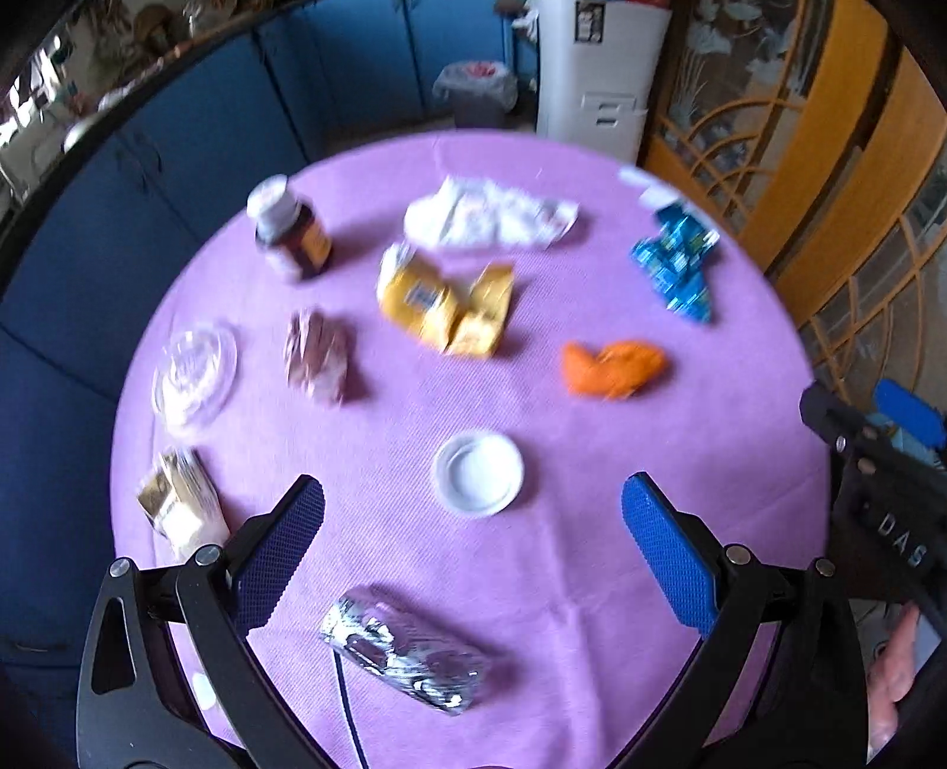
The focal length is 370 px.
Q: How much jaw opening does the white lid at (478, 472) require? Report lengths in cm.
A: approx. 4.4cm
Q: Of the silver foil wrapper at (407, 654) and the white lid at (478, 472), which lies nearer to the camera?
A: the silver foil wrapper
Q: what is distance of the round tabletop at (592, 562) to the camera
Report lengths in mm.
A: approx. 149mm
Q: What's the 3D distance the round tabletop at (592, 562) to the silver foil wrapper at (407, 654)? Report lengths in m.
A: approx. 0.093m
